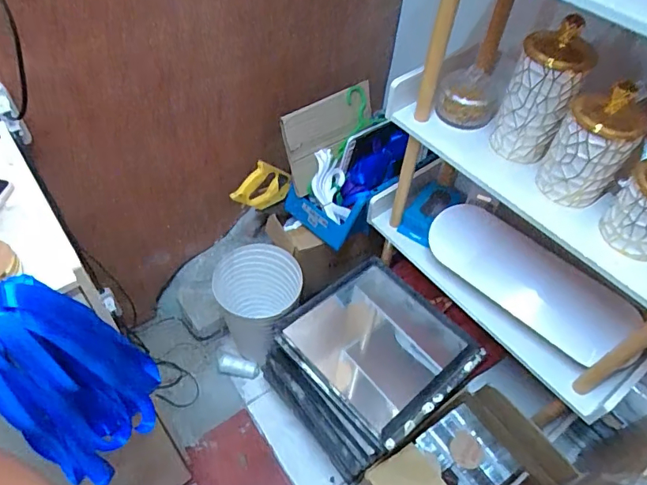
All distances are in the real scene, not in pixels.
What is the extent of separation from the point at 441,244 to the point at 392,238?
16.3 centimetres

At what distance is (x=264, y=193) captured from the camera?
49.01 inches

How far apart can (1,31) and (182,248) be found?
0.87 meters

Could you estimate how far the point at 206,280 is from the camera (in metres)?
1.44

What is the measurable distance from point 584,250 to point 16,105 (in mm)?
916

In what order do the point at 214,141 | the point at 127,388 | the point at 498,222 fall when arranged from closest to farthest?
1. the point at 127,388
2. the point at 498,222
3. the point at 214,141

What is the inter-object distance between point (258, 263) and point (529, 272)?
62.0cm

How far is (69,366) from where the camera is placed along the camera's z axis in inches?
21.72

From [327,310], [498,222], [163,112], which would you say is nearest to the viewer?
[498,222]

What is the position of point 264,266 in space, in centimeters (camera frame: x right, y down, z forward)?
(-14.8, 6.0, 118.9)

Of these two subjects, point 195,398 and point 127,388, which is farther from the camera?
point 195,398

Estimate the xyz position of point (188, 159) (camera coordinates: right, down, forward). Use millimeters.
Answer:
(-367, -226, 1287)

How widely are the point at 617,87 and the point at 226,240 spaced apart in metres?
1.06

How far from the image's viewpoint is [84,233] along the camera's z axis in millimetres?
1262

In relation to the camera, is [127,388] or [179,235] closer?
[127,388]

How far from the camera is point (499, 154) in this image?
0.86 meters

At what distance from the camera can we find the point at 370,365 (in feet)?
5.29

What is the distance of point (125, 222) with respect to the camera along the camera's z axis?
1.32m

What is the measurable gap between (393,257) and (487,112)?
473 millimetres

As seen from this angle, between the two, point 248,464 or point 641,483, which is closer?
point 641,483

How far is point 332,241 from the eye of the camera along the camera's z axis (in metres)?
1.21

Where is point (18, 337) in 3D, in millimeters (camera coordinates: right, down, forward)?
(-322, 100, 499)

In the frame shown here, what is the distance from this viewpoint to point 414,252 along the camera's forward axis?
1144 millimetres
